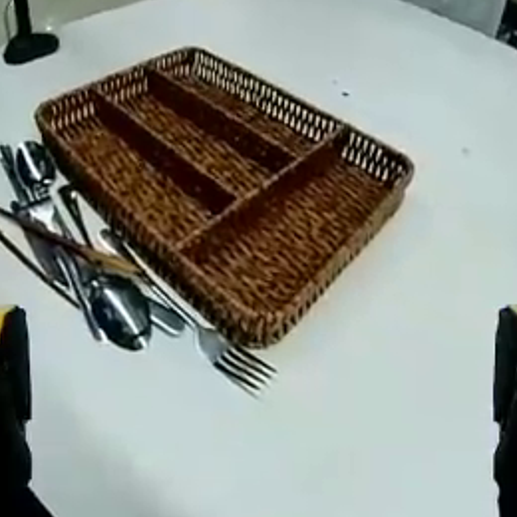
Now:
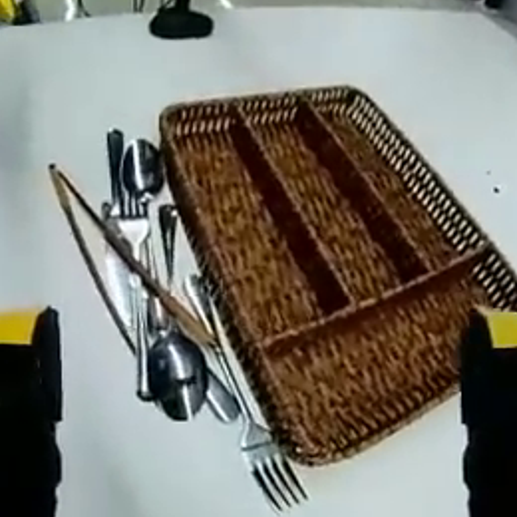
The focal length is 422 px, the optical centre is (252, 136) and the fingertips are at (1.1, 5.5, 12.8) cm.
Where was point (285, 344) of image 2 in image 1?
[198, 252]
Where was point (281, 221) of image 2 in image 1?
[161, 166]
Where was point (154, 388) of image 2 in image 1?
[106, 332]
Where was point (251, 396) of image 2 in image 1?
[187, 304]
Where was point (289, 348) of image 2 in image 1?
[204, 257]
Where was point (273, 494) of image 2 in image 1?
[244, 377]
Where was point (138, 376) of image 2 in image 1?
[89, 325]
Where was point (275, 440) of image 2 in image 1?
[223, 334]
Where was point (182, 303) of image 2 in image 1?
[102, 251]
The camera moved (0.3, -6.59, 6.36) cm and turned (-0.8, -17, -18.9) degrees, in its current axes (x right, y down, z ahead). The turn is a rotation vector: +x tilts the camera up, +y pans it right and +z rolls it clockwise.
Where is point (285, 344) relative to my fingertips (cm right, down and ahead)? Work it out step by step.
Match in image 1: (198, 252)
Lens distortion: too large to triangulate
Depth ~ 27.9 cm
Right of the camera ~ 2.3 cm
Down from the camera ~ 15.2 cm
From the fingertips = (right, down, depth) - fingertips = (2.3, 15.2, 27.9) - (1.1, 5.5, 12.8) = (1.2, 9.7, 15.1) cm
Between the fingers? no
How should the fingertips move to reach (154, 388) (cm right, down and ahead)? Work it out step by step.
Match in image 1: (106, 332)
Lens distortion: too large to triangulate
Depth ~ 25.9 cm
Right of the camera ~ -7.2 cm
Down from the camera ~ 18.3 cm
From the fingertips = (right, down, depth) - fingertips = (-7.2, 18.3, 25.9) - (1.1, 5.5, 12.8) = (-8.3, 12.8, 13.1) cm
Between the fingers? no
